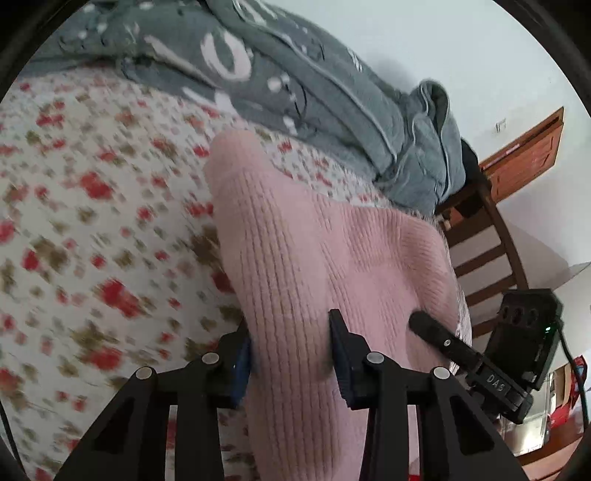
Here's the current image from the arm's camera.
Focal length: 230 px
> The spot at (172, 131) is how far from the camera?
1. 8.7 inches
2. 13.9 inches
1
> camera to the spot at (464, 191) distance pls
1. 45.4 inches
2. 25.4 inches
2
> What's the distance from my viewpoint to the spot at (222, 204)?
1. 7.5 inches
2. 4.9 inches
2
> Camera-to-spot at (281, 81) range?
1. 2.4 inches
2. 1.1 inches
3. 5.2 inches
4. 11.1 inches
4
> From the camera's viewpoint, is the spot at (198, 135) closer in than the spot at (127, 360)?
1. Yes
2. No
2
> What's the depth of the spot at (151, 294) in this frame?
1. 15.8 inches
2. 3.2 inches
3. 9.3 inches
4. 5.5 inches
4
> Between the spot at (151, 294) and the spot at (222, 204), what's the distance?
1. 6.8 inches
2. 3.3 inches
2
